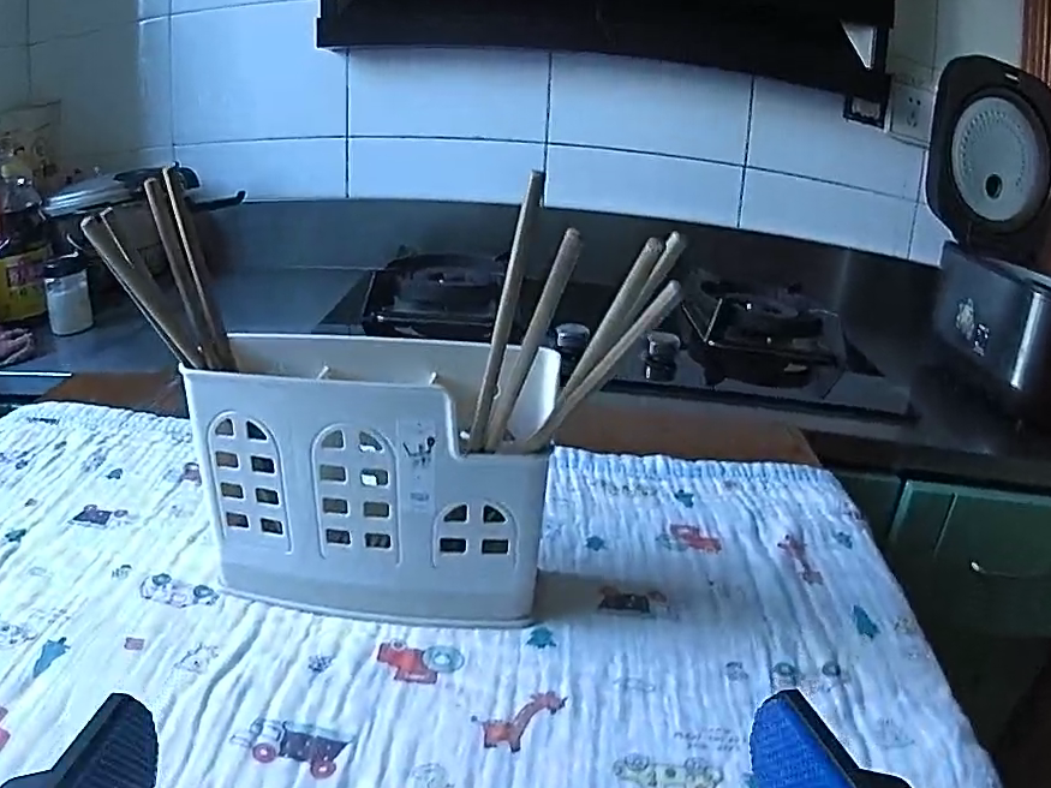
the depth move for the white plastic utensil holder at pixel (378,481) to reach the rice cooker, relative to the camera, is farther
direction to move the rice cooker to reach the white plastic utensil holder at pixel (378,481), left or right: left
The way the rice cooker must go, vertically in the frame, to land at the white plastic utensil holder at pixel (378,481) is down.
